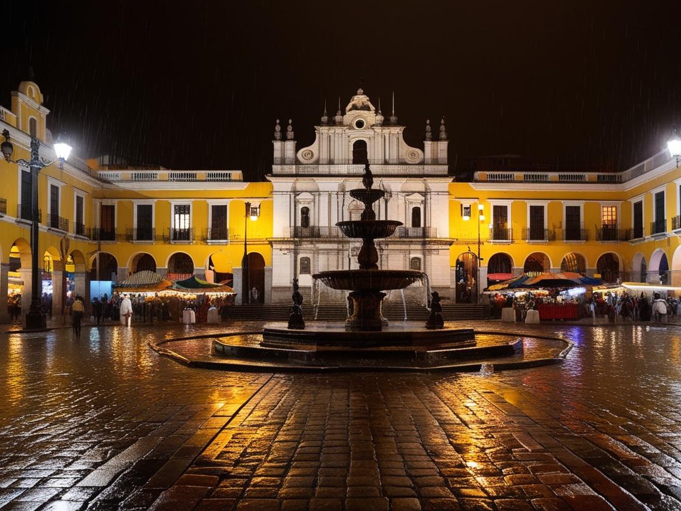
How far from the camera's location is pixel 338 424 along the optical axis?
18.1 feet

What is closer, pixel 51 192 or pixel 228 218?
pixel 51 192

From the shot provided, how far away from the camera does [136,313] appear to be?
30031mm

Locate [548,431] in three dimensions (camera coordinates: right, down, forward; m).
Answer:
(1.63, 1.37, 5.22)

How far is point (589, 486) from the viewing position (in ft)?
12.4

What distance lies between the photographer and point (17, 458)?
456 cm

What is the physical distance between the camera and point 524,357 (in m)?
10.6

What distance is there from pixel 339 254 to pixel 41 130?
15.5 meters

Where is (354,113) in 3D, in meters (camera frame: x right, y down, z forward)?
(0.81, -7.82, 37.21)

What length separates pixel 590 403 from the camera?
651cm

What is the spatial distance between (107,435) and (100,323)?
21753mm

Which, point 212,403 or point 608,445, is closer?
point 608,445

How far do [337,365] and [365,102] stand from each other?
29.7m

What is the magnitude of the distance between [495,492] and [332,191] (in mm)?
33431

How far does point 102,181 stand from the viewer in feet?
122

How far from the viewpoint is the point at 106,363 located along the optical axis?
10.6 metres

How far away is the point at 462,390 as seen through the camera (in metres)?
7.32

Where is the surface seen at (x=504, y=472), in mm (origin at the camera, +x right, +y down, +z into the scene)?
(999, 1317, 4072)

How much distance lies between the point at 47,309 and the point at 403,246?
1794 centimetres

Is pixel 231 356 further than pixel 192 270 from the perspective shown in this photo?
No

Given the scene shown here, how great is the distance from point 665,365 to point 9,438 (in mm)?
8710

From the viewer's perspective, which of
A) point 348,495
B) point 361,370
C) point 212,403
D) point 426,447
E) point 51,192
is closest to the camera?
point 348,495

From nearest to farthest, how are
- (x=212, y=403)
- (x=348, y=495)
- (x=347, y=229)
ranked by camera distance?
(x=348, y=495), (x=212, y=403), (x=347, y=229)
